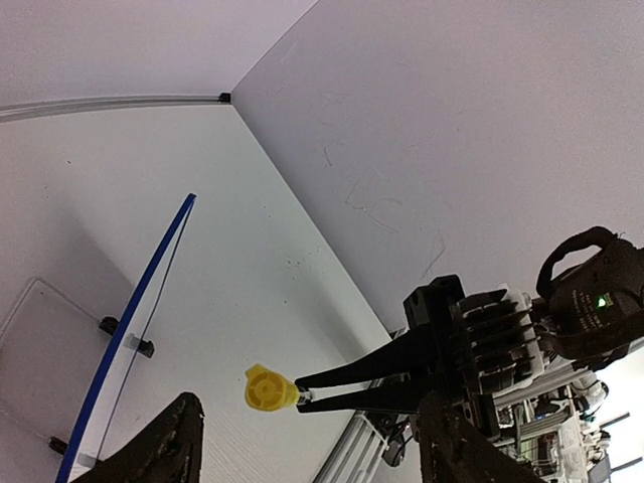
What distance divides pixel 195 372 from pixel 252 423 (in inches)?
4.26

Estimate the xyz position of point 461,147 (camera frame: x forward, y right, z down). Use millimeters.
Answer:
(634, 299, -177)

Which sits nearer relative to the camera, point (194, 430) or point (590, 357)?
point (194, 430)

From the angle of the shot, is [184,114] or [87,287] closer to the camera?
[87,287]

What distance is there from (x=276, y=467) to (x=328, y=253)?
0.478m

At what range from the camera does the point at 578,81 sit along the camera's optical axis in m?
0.477

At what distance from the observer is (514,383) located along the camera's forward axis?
3.56 inches

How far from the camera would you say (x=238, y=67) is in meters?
0.756

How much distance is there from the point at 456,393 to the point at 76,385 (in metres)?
0.370

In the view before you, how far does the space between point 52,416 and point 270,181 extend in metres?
0.615

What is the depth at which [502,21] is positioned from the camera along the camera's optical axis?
0.513 m

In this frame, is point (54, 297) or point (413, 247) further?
point (413, 247)

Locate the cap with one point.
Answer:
[267, 386]

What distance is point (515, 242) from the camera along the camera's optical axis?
0.629 meters

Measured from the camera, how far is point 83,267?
1.194 feet

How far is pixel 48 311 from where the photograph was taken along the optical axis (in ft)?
1.000

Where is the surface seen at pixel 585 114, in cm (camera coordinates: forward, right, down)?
(48.9, 52.5, -23.4)

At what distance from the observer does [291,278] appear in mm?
645
